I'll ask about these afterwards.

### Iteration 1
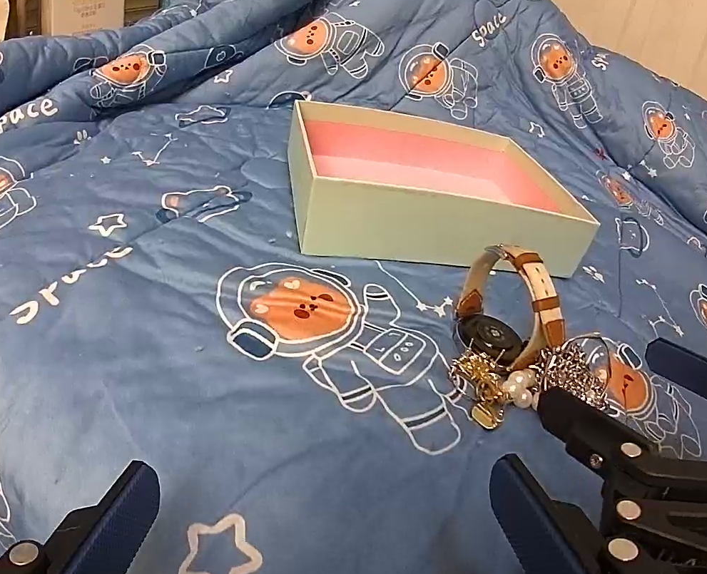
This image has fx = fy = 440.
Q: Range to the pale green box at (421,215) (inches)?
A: Maybe 9.4 in.

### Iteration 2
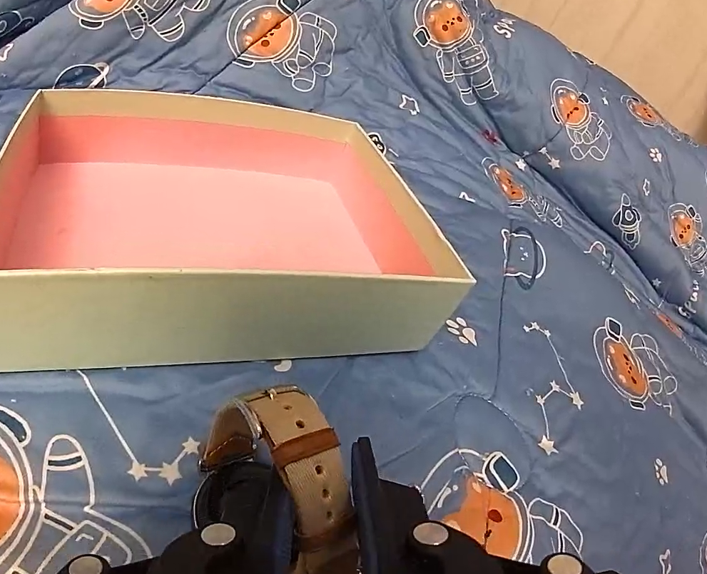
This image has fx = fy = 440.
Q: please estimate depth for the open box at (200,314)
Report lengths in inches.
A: 5.3 in from the camera.
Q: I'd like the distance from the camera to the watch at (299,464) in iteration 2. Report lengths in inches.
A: The depth is 3.7 in.
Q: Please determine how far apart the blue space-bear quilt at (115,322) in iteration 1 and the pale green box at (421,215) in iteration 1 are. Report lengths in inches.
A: 6.5 in
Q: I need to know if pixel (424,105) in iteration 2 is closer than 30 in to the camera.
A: Yes.
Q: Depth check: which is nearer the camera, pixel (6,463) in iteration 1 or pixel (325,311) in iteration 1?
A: Pixel (6,463) in iteration 1 is nearer.
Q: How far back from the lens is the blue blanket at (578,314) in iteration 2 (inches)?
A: Estimated at 12.4 in.
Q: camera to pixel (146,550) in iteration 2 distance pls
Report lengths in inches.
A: Roughly 3.9 in from the viewpoint.
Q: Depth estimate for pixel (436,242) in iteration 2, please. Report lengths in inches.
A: 7.8 in from the camera.
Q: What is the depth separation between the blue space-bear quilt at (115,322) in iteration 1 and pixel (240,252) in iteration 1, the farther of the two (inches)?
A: By about 2.5 in.
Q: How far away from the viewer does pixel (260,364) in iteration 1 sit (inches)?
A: Pixel (260,364) in iteration 1 sits about 6.7 in away.
